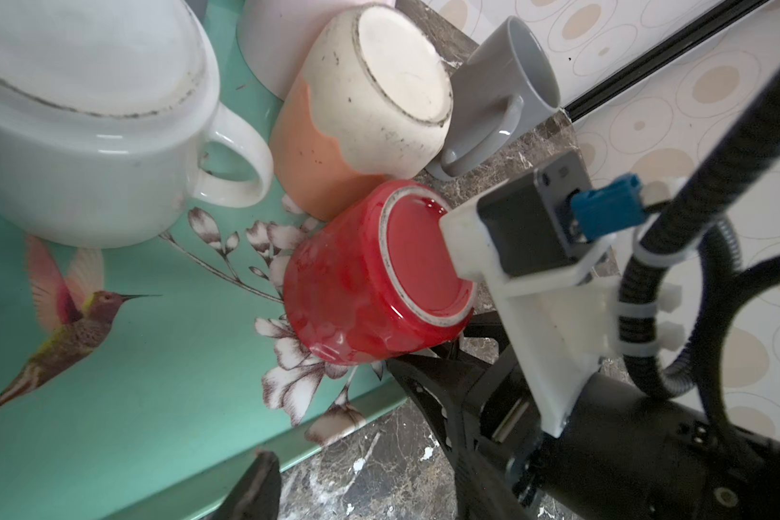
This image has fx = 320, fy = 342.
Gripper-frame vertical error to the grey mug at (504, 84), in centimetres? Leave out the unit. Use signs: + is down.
-10.8

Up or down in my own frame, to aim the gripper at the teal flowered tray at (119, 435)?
down

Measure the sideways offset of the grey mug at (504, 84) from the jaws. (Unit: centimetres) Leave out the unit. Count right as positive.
10.9

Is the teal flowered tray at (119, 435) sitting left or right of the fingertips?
left

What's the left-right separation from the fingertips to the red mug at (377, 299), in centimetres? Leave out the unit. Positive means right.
0.5

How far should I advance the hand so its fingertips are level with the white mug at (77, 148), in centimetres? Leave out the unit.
3.8

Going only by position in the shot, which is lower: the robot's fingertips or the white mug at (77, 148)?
the robot's fingertips

